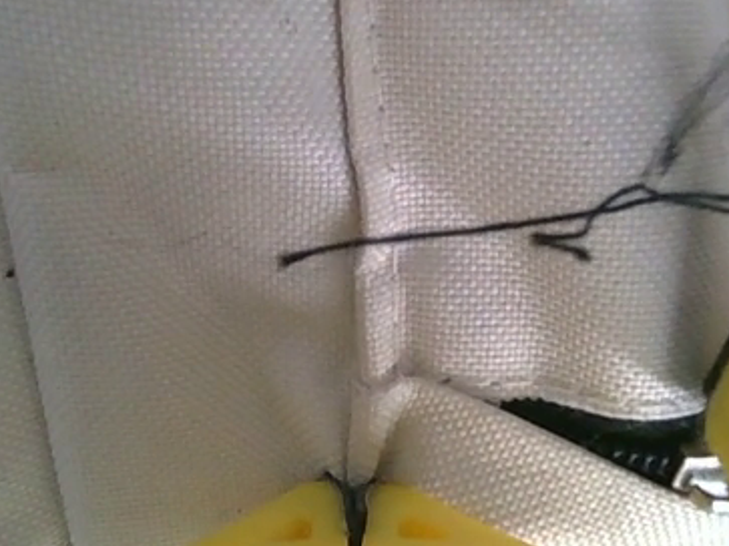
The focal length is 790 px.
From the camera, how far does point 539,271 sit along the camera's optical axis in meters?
0.086

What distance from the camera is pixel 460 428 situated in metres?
0.088

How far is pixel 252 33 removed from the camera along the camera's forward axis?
74 millimetres

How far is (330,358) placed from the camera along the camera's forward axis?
0.285 ft

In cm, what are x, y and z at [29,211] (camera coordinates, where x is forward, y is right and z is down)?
(7.5, -3.2, -0.6)

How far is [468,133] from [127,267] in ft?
0.123

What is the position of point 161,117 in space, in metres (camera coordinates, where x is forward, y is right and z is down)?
(0.074, -0.019, -0.015)

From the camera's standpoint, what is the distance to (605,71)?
0.080m

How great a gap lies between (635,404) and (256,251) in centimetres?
4.6

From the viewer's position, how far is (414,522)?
0.269ft

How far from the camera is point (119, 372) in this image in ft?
0.270

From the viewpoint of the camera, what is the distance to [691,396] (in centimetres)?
9.0

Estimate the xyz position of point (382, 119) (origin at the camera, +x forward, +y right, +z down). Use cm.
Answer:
(8.1, 0.2, -1.6)

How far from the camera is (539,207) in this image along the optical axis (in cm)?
8.4

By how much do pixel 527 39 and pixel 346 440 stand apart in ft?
0.156

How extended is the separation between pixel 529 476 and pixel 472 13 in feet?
0.165

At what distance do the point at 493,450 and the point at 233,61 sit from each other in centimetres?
5.0
